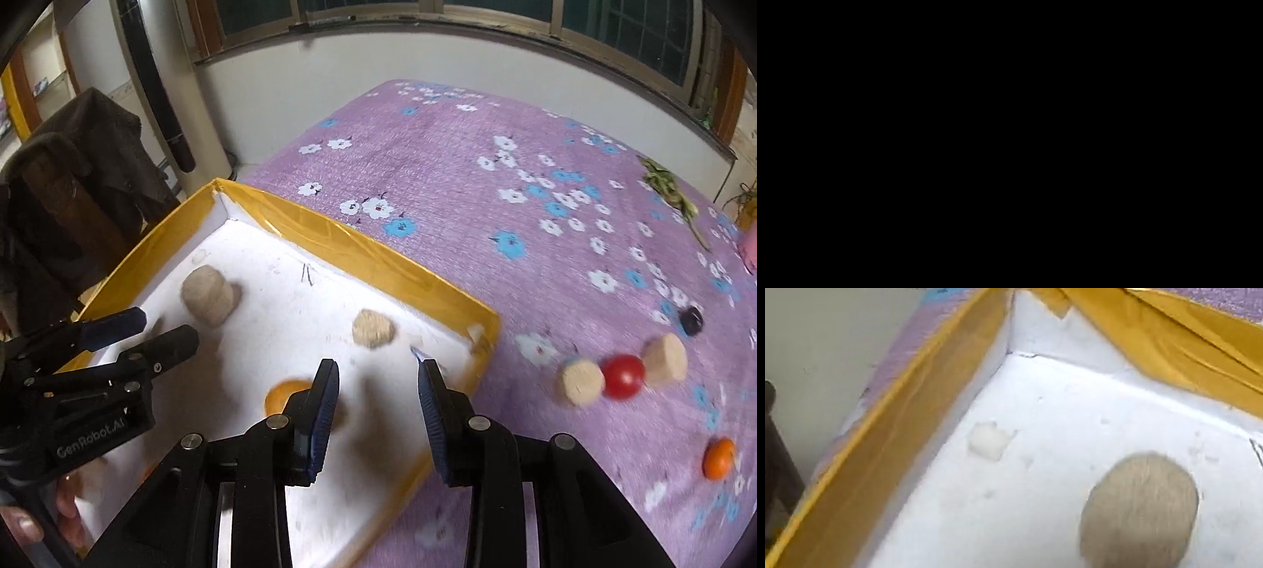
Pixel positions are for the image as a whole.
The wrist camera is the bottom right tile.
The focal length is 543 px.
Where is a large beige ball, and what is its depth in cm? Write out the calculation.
Location: (1139, 525)
Edges: (1086, 502), (1190, 540)
Span in the image = √((1190 - 1086)² + (540 - 502)²) = 111 px
Physical span ≈ 2.9 cm
Depth = focal length × physical span / span in the image = 543 × 2.9 / 111 = 14.2 cm
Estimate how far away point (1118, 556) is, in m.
0.14
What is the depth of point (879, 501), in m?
0.14
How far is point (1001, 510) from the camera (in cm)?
16.4
